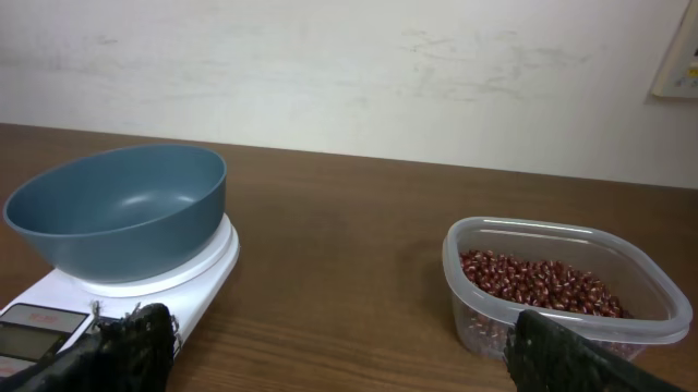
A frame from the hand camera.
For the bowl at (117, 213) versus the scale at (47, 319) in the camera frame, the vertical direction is up.
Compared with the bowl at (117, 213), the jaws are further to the right in the image.
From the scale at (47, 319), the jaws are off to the right as seen in the photo.
